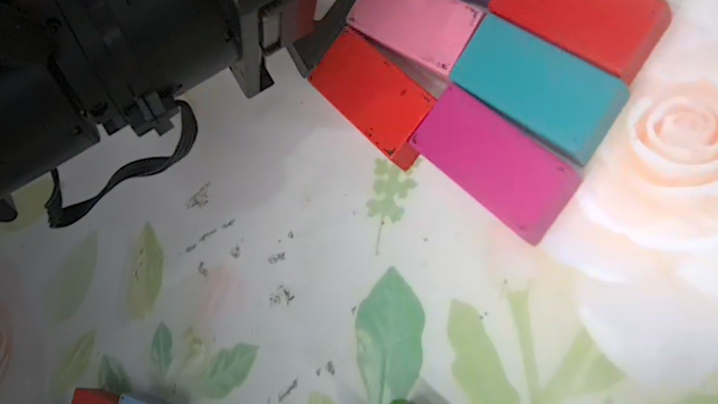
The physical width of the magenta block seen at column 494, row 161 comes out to 3.0 centimetres.
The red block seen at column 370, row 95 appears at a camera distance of 29.5 centimetres.
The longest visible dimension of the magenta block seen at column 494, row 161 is 6.1 centimetres.
